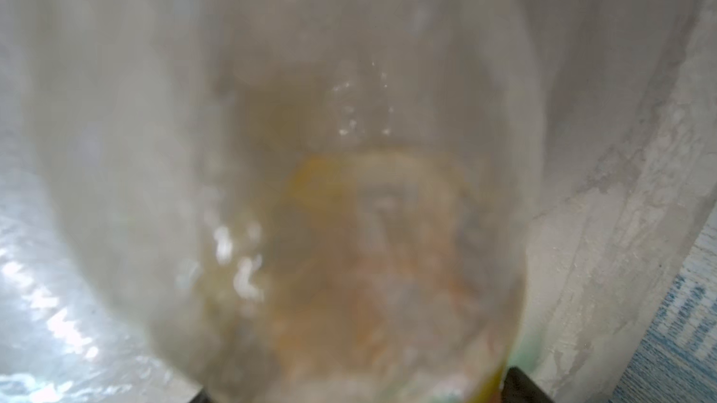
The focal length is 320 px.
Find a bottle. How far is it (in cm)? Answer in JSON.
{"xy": [287, 104], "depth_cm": 7.6}
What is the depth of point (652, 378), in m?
0.314
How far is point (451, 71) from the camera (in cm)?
9.0
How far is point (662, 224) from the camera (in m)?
0.191
